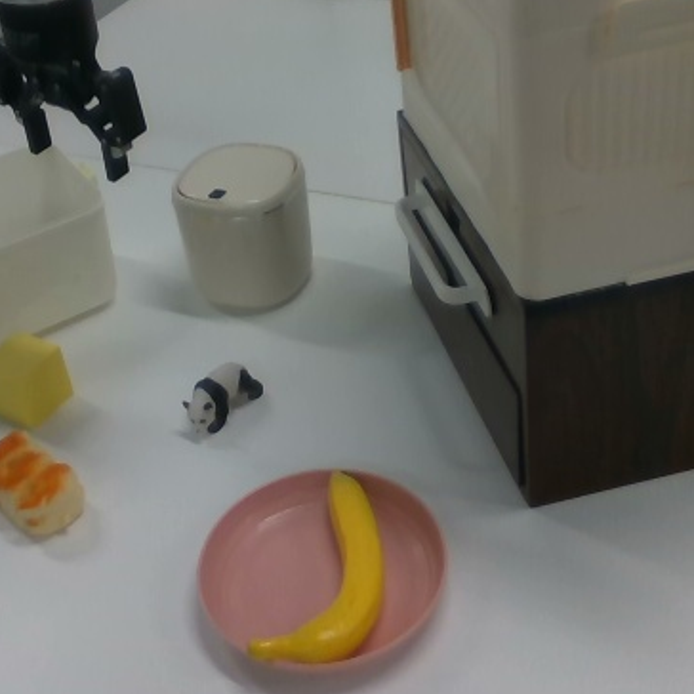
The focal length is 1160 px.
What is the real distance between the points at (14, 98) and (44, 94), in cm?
5.2
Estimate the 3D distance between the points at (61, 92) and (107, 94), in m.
0.04
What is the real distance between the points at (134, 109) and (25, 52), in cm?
9.6
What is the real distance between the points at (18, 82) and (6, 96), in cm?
1.9
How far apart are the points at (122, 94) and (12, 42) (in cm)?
9.5
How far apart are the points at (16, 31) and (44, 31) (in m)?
0.02
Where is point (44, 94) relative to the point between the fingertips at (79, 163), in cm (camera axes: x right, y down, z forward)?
-2.1, -5.4, -4.5
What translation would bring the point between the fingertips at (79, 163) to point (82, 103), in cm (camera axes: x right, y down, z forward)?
1.4, -4.4, -6.0
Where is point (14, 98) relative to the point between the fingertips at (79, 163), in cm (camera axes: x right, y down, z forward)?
-5.5, -5.6, -0.6
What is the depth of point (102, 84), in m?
0.91
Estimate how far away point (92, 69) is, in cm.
93.7
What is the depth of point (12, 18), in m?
0.89
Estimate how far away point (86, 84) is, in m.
0.93
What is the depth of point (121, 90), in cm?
92.3
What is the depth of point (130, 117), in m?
0.95
